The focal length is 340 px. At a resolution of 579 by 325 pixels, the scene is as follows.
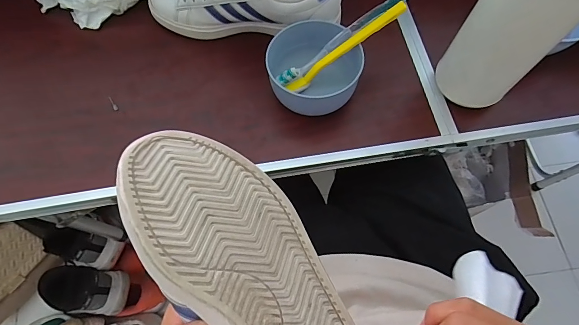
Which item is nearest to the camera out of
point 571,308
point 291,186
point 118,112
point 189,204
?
point 189,204

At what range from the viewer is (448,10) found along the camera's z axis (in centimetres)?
45.4

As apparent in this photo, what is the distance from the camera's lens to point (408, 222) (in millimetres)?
403

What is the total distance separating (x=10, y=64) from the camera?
0.429m

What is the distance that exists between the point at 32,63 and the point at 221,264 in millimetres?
411

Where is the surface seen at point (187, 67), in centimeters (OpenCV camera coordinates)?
(-13.7, -12.8, 45.0)

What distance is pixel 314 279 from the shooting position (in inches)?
9.22

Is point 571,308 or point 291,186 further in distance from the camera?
point 571,308

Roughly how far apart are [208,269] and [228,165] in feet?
0.242

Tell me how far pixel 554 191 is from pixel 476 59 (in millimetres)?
847

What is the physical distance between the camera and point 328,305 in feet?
0.758

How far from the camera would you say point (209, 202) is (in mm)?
225

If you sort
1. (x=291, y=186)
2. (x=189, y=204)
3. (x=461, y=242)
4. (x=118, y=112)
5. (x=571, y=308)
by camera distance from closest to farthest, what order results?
(x=189, y=204) < (x=461, y=242) < (x=118, y=112) < (x=291, y=186) < (x=571, y=308)

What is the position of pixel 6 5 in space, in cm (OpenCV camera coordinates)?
(-39.7, -22.1, 46.5)

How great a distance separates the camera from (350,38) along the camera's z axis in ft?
1.285

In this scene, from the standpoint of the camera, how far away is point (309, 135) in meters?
0.408

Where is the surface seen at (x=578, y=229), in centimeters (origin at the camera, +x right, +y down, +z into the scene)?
(79.3, 18.5, 95.1)

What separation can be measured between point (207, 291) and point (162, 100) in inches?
11.94

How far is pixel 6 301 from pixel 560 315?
1391 mm

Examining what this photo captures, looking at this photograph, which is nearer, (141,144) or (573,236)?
(141,144)

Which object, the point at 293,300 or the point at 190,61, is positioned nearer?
the point at 293,300

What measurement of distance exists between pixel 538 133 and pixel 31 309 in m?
1.146

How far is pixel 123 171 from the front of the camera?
0.216m
